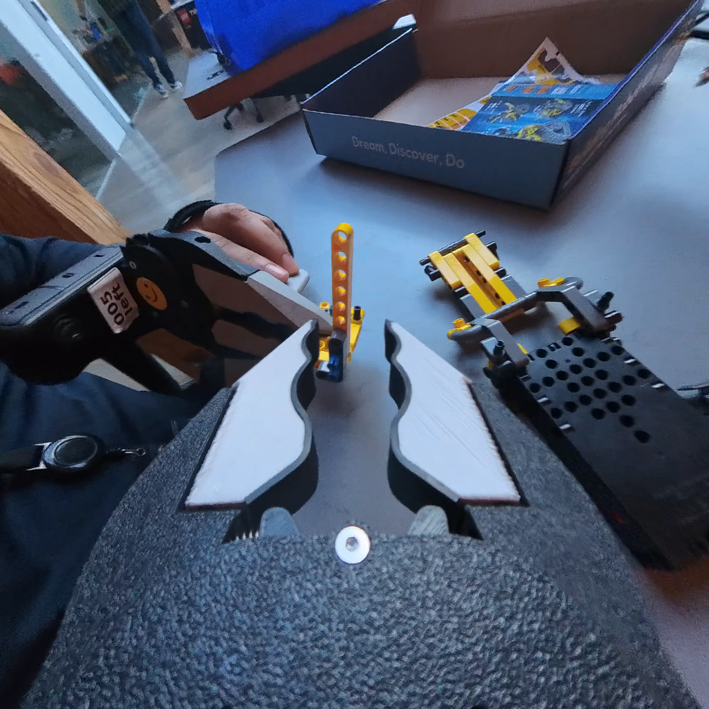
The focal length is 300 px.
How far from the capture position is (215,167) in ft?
1.720

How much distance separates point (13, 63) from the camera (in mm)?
2791

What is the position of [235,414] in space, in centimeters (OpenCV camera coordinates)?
(-3.3, 1.7, 8.3)

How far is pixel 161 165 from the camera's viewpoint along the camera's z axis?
2.761 m

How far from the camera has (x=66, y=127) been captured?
330.5 cm

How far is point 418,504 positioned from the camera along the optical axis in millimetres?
72

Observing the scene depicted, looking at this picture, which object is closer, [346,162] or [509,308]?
[509,308]

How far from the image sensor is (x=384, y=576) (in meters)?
0.048

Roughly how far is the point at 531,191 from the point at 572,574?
0.944 feet

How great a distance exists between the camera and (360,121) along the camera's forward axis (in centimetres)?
31.9

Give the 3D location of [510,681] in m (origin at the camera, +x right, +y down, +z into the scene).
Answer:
(0.020, 0.042, 0.038)

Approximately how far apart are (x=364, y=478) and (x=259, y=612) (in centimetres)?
15.0

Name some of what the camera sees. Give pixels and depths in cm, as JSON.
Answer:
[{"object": "assembly", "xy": [338, 345], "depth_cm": 15.0}, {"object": "beam", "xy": [341, 276], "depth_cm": 13.5}, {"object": "black perforated panel", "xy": [594, 391], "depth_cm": 15.6}, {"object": "open blue box", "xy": [441, 161], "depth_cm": 28.9}, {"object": "booklet", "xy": [537, 103], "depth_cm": 32.1}]

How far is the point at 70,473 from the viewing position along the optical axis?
19.9 centimetres

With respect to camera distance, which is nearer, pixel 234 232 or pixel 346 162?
pixel 234 232

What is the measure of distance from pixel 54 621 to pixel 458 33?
68.5 cm

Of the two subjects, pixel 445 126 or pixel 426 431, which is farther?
pixel 445 126

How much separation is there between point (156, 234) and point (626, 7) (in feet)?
1.568
